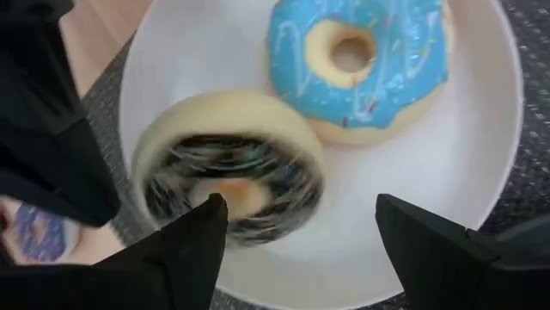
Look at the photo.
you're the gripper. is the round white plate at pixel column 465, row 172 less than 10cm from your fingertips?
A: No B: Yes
B: Yes

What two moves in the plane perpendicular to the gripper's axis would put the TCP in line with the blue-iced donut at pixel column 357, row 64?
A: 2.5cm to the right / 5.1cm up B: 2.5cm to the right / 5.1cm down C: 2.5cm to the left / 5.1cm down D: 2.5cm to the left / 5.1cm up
A: 2.5cm to the right / 5.1cm up

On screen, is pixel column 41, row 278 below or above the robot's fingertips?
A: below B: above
A: below

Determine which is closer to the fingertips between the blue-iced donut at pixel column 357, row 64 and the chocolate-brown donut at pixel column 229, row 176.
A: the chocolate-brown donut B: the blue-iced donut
A: the chocolate-brown donut

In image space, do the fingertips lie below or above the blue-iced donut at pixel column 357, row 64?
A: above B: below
B: below

